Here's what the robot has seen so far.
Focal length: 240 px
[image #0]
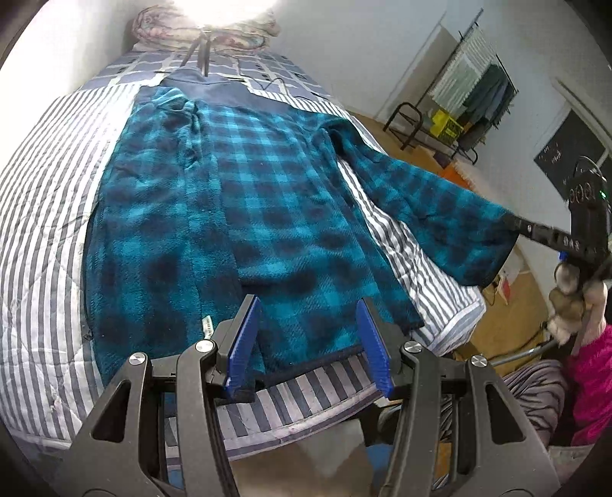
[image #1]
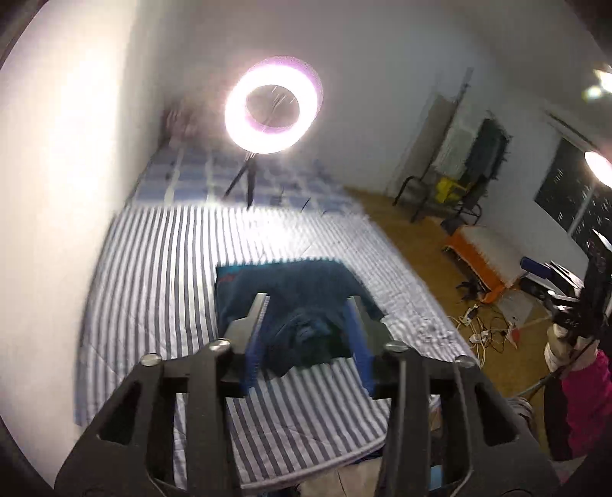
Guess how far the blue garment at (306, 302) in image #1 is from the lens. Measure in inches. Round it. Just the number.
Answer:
17
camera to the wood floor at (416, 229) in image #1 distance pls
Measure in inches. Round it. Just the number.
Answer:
87
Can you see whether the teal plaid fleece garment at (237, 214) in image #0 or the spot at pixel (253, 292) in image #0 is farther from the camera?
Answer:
teal plaid fleece garment at (237, 214) in image #0
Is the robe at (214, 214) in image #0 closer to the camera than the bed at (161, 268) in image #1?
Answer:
Yes.
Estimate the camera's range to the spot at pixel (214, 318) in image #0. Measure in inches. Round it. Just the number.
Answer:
7
